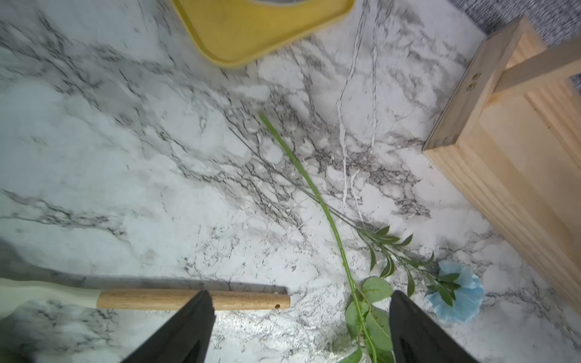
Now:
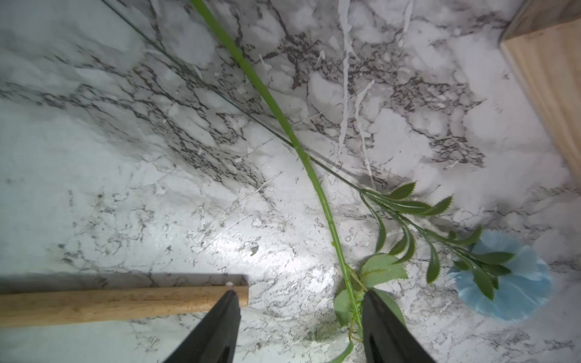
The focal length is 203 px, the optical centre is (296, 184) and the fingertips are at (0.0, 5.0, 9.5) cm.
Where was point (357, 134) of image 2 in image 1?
[352, 197]
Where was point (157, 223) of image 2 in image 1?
[240, 246]
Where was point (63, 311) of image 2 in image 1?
[184, 299]
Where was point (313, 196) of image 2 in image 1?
[329, 233]
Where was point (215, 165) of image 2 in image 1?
[276, 213]
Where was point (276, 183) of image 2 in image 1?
[308, 224]
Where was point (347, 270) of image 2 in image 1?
[354, 286]
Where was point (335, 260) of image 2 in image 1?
[344, 280]
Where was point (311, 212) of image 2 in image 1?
[328, 244]
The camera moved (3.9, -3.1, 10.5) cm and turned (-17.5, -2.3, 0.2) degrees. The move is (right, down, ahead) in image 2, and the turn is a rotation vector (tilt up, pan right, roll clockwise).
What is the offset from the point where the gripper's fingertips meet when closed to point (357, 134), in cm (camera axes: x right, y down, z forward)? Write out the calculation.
Match in image 1: (352, 197)
Lens distortion: small
Corrected for the turn = (352, 197) rotated by (17.5, 2.3, -0.2) degrees = (363, 134)
Parallax in x = 363 - 357 = 6 px, too small to triangulate
Estimated depth ≈ 14.8 cm
Right of the camera ≈ 4.4 cm
Down from the camera ≈ -3.5 cm
From the fingertips = (right, down, depth) - fingertips = (4.4, -3.5, 14.8) - (0.0, 5.0, 9.5) = (4.4, -8.5, 5.3) cm
Is that point where the fingertips would close? no
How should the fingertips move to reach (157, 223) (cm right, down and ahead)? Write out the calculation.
Match in image 1: (240, 246)
Lens distortion: small
Corrected for the turn = (240, 246) rotated by (17.5, 2.3, -0.2) degrees = (251, 182)
Parallax in x = 251 - 157 = 94 px
Pixels from centre = 251 - 296 = -45 px
Depth = (focal length * move right - pixels from centre * move ahead) / parallax = (203 * 3.9 - (-45) * 10.5) / 94 = (791.7 - (-472.5)) / 94 = 1264.2 / 94 = 13.4 cm
Right of the camera ≈ -9.2 cm
Down from the camera ≈ 2.4 cm
From the fingertips = (right, down, depth) - fingertips = (-9.2, 2.4, 13.4) - (0.0, 5.0, 9.5) = (-9.2, -2.6, 3.9) cm
Is that point where the fingertips would close? no
